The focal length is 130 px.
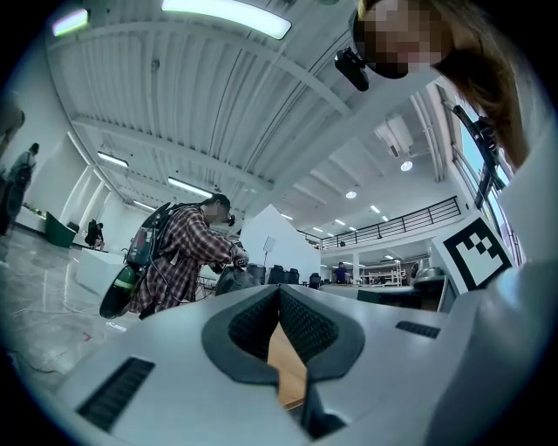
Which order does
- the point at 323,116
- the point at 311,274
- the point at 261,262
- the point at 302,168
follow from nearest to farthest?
the point at 323,116 < the point at 302,168 < the point at 261,262 < the point at 311,274

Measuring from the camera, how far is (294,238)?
4660mm

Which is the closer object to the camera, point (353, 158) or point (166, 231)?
point (166, 231)

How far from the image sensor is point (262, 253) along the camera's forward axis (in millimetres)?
3811

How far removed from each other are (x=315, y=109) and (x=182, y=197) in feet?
13.48

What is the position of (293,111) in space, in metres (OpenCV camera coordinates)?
(0.198, -1.452, 1.431)

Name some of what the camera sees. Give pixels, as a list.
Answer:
- table (287, 370)

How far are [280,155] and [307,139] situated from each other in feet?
1.78

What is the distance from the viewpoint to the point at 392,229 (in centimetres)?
443.0

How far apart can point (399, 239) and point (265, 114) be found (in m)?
6.11

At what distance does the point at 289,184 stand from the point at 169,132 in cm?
241.1

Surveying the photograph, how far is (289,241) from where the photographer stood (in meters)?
4.49

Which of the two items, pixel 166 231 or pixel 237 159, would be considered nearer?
pixel 166 231

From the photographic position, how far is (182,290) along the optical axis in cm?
58.2

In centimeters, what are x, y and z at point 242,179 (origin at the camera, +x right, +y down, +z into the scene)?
(-70.3, -83.9, 250.1)

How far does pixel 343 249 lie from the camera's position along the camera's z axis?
539.4 centimetres

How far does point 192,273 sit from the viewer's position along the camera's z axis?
2.226 feet

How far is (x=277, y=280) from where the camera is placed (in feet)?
12.15
